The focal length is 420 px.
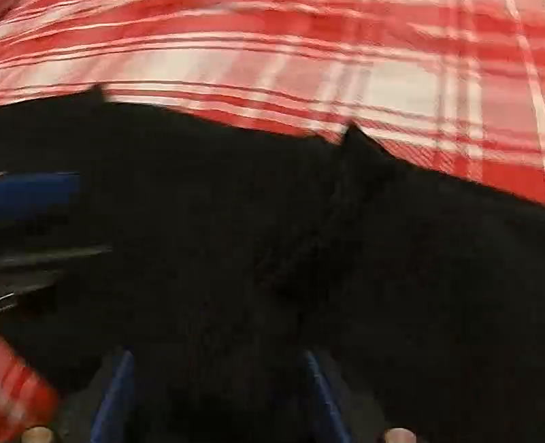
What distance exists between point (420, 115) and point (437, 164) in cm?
3.5

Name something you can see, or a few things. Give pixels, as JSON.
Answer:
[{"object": "pants", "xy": [414, 310]}]

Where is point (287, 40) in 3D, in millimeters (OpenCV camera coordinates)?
(12, -121, 261)

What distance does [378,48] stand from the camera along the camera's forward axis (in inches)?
9.43

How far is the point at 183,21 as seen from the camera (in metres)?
0.31

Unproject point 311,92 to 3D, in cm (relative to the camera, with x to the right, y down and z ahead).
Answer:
(2.3, -7.2, 22.5)

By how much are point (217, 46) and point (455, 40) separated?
0.16 meters

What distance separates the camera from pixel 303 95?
22.5 centimetres

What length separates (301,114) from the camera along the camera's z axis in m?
0.22

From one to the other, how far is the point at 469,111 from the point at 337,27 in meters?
0.11

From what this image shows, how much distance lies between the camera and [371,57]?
0.771 ft

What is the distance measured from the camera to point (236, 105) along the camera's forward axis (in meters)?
0.23

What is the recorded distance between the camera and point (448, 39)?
234 mm

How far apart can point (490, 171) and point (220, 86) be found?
160 mm

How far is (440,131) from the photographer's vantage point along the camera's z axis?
0.19 metres
